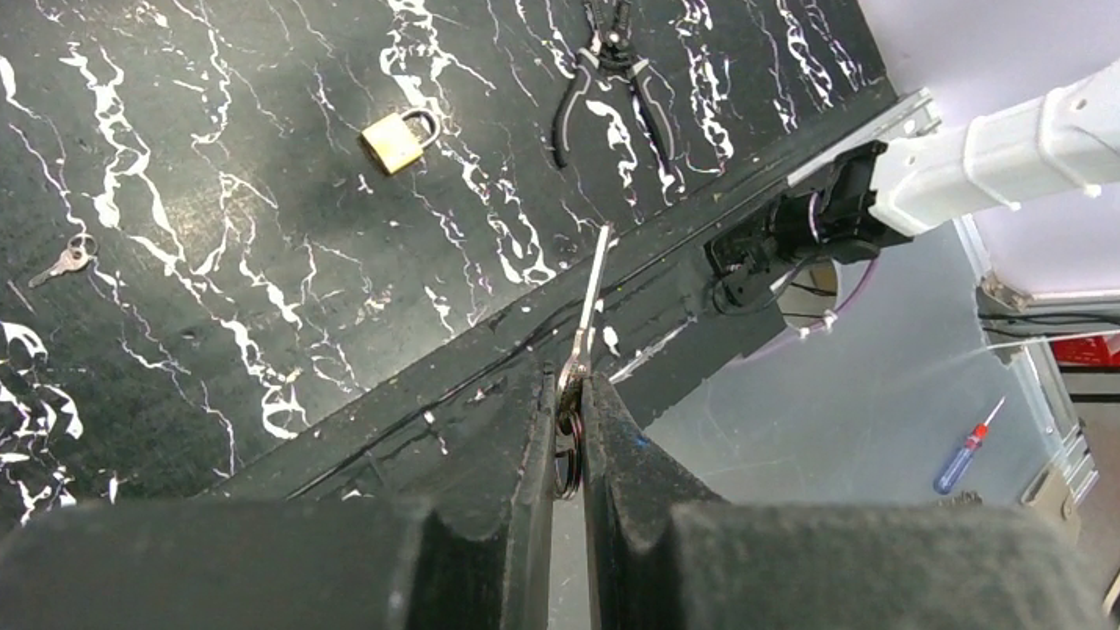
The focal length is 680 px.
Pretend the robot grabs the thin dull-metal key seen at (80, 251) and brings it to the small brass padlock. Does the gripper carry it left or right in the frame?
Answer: right
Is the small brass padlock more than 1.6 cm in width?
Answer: yes
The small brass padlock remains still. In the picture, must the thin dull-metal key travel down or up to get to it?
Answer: up
